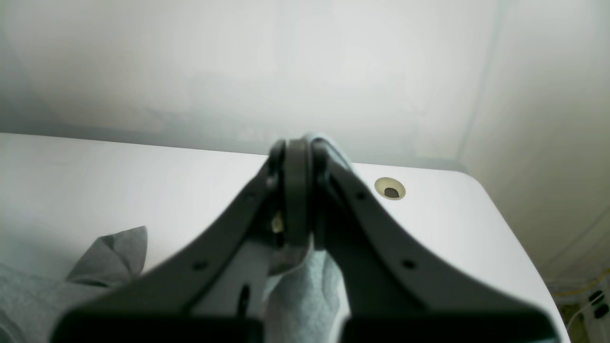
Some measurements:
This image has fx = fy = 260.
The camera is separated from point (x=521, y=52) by 53.1 centimetres.
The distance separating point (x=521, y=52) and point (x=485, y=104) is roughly 11.8 centimetres.
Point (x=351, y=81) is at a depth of 59.2 centimetres.
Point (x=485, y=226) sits 51.6 centimetres from the camera.
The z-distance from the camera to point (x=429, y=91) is 59.6 centimetres.
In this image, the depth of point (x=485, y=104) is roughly 60.6 centimetres.
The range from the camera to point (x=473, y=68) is 55.8 centimetres.
